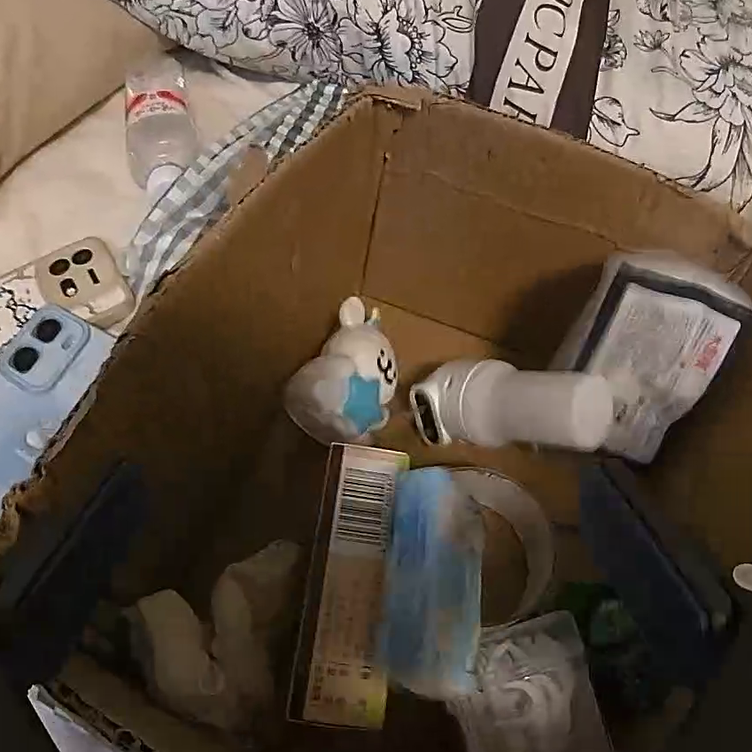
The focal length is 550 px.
The cardboard box near x=471, y=223 and the barcode: which is further from the camera?
Answer: the cardboard box
Could you tell me how long the small white toy near x=338, y=395 is in the real world?
Answer: 62 mm
how far away is the cardboard box near x=471, y=223 from the white bottle near x=161, y=139
Answer: 264 mm
How wide does the hand have to open to take the small white toy near x=338, y=395?
Answer: 41 mm
Is it the tan pillow or the small white toy near x=338, y=395 that's closer to the camera?
Answer: the small white toy
